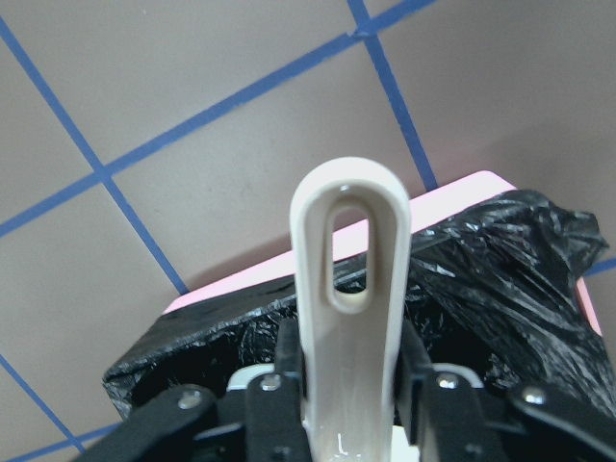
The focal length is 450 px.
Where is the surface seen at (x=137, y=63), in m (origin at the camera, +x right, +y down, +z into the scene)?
(-0.133, -0.125, 0.334)

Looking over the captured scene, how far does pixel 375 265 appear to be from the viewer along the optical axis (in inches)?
5.02

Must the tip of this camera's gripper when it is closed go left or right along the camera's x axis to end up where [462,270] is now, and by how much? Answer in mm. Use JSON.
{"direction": "right", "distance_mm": 72}

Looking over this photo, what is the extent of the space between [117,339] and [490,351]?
35.0cm

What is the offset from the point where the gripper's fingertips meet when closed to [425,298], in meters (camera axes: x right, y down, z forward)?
(0.053, 0.001, 0.103)

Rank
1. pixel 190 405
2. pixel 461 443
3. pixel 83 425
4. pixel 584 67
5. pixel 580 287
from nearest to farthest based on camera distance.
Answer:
pixel 461 443 < pixel 190 405 < pixel 580 287 < pixel 584 67 < pixel 83 425

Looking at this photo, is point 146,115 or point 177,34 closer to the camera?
point 177,34

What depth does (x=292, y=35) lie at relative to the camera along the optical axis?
31.4 centimetres

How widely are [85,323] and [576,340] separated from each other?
420 mm

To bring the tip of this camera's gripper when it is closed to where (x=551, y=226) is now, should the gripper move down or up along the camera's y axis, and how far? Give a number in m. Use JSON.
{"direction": "up", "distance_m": 0.041}

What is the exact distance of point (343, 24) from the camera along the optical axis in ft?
1.01

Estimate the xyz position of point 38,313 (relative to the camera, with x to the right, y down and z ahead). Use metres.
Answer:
(-0.275, 0.082, 0.444)

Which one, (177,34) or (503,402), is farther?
(177,34)

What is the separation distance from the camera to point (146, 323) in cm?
43.3

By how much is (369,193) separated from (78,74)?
31.9cm

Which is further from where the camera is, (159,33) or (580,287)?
(159,33)

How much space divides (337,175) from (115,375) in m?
0.27

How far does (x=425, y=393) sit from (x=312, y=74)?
0.871 feet

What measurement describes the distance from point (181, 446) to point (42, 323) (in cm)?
43.2

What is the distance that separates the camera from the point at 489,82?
313 mm

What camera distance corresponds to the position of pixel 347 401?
148 millimetres

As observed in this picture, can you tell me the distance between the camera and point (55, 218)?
39.7cm

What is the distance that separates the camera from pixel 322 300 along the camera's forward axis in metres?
0.13

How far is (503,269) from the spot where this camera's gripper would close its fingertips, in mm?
132

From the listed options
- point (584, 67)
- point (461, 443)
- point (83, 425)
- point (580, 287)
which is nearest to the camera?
point (461, 443)

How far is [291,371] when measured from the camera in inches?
4.62

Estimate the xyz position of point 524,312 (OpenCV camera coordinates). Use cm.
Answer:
(11.9, 4.7, 25.6)
